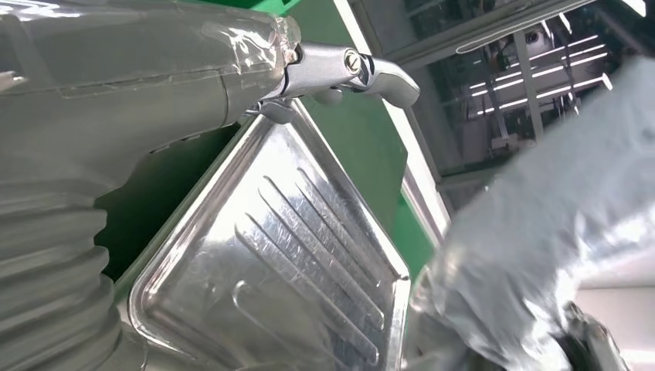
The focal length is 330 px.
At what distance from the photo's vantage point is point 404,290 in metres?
0.461
